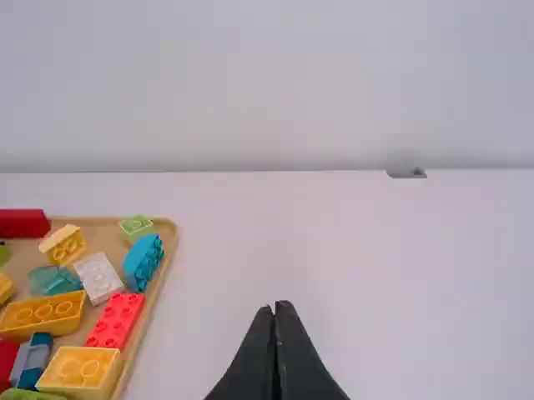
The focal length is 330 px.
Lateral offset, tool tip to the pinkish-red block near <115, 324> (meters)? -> left by 0.143 m
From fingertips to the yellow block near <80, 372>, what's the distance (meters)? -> approx. 0.228 m
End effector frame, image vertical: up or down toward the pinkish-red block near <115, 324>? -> down
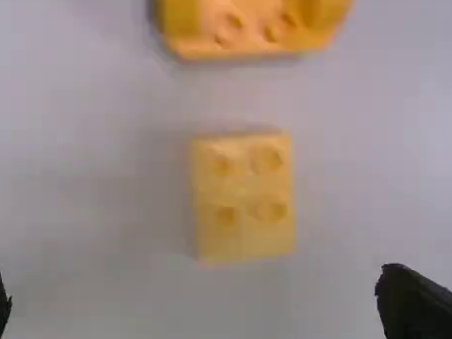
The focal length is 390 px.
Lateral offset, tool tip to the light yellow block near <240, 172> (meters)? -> right by 0.016 m
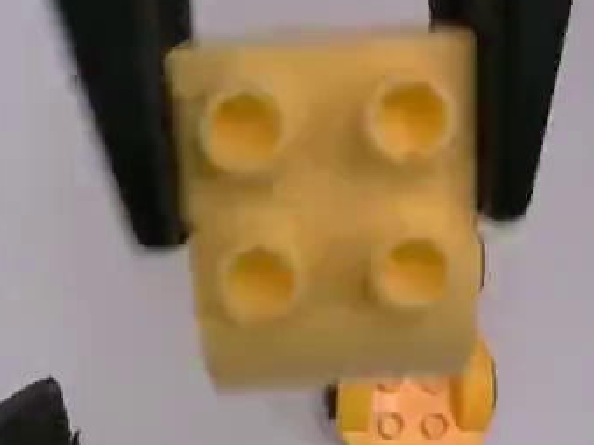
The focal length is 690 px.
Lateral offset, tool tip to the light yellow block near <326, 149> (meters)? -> left by 0.002 m
